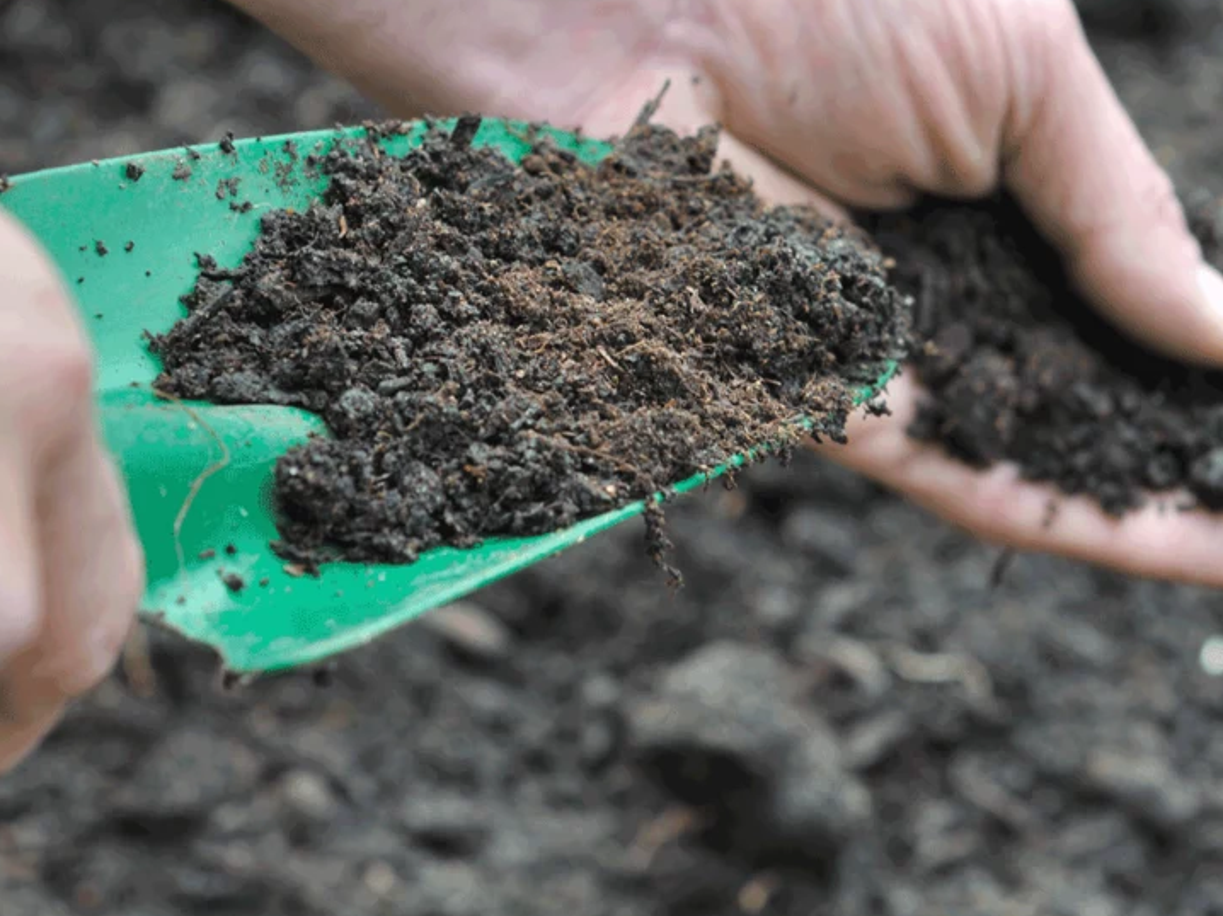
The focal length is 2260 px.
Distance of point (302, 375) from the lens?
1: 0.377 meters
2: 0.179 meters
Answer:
1
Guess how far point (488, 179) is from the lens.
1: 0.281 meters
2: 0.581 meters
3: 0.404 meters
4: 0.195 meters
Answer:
3
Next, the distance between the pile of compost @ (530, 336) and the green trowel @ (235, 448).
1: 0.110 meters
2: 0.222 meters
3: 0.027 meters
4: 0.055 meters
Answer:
4
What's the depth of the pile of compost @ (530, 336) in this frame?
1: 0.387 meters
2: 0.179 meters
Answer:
1
